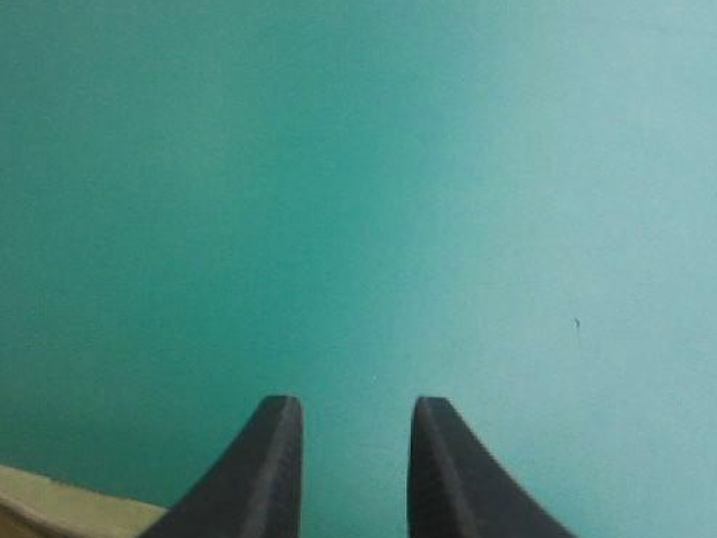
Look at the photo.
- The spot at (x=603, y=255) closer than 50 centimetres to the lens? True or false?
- True
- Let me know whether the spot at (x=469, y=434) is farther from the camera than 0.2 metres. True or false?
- False
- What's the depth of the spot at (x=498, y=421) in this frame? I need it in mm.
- 324 millimetres
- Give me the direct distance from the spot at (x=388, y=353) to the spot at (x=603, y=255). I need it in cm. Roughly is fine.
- 11 centimetres
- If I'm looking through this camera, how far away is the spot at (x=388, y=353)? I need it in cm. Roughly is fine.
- 34 centimetres
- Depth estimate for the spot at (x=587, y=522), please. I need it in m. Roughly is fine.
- 0.30 metres
